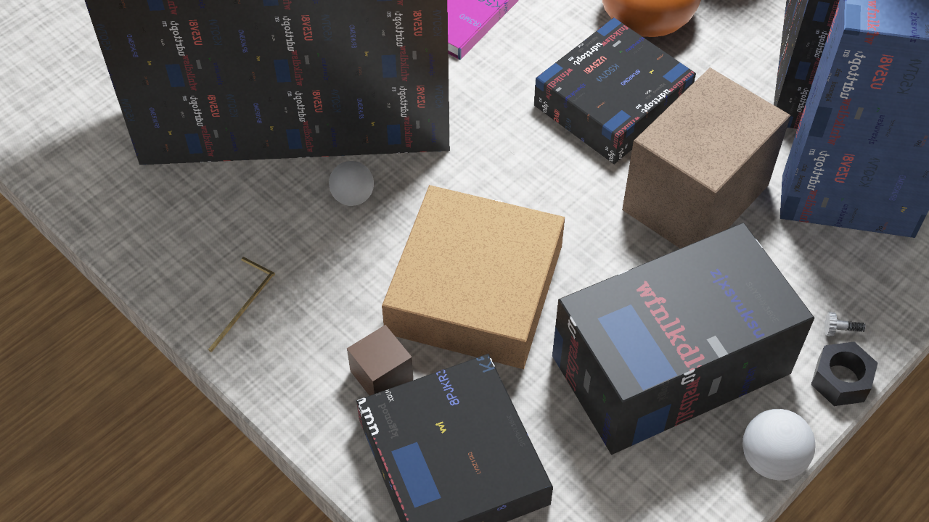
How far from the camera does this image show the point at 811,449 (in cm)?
71.6

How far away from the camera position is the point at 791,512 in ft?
4.71

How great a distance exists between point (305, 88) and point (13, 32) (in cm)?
26.3

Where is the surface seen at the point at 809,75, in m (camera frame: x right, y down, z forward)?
(0.224, -0.120, 0.841)

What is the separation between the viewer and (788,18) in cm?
90.5

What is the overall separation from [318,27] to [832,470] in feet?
3.07

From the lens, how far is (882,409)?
4.949 ft

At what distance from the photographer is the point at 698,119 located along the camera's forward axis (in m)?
0.80

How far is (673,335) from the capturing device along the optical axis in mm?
717

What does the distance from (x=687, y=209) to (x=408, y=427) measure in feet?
0.72

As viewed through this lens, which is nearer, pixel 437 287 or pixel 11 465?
pixel 437 287

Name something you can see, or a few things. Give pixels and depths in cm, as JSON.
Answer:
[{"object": "box", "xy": [611, 88], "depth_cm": 86.7}]

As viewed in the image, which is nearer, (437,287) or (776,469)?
(776,469)

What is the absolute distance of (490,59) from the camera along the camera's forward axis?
0.92 meters

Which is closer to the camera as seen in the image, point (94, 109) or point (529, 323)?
point (529, 323)

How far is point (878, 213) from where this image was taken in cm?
82.0

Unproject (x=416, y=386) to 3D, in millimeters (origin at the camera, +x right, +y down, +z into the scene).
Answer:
(-28, 72, 745)

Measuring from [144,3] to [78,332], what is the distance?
35.46 inches
